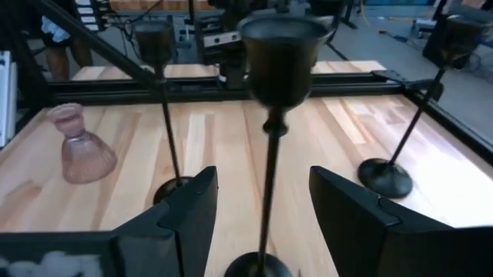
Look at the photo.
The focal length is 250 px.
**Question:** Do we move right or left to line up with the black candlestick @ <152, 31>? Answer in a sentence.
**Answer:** The answer is left.

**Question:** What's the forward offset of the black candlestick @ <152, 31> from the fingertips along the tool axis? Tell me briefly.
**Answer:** Roughly 99 millimetres.

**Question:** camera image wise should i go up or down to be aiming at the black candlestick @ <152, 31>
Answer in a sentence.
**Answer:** Move up in the image.

